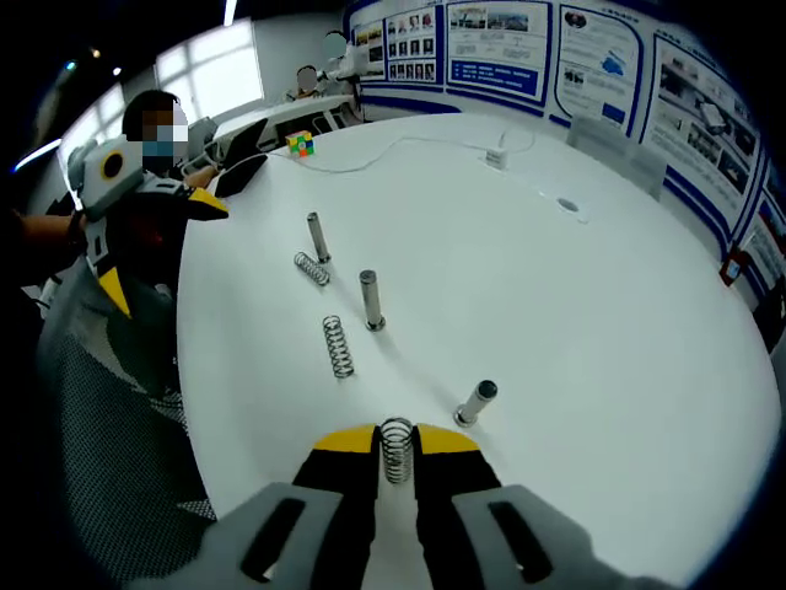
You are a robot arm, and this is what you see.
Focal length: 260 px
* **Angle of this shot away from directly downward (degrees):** 40
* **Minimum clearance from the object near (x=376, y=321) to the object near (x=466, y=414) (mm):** 88
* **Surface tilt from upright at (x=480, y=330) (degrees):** 90
